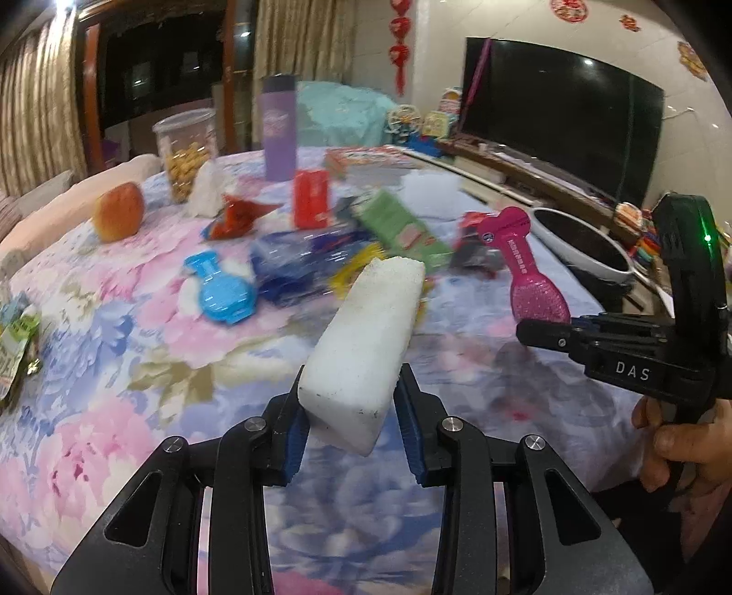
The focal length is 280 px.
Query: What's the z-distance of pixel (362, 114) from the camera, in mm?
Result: Roughly 1735mm.
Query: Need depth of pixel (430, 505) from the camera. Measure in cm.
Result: I'd say 10.8cm.
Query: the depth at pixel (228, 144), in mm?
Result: It's 2294mm away.
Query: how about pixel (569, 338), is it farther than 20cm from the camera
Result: no
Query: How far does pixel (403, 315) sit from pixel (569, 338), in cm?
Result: I'd say 10.6cm.
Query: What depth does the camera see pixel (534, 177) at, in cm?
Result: Somewhere near 107.3cm.
